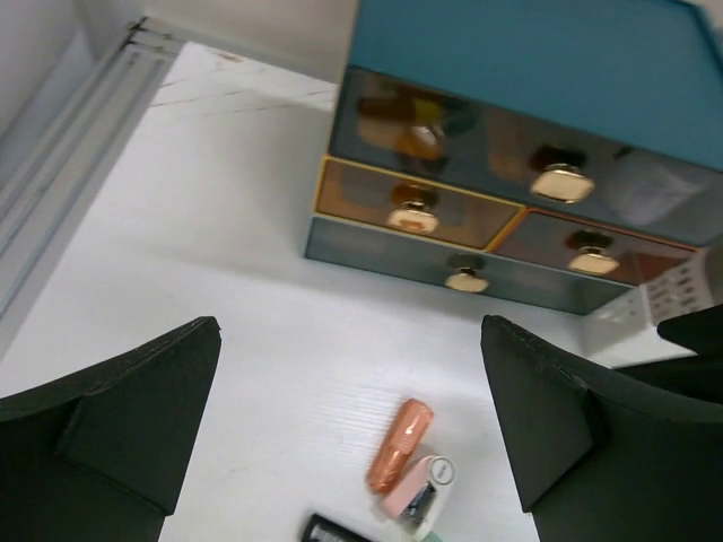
The photo shows the teal box at 520,57, relative to the orange capsule at 400,444, on the right.
The way the orange capsule at 400,444 must go, vertically in the frame, to land at the teal box at 520,57 is up.
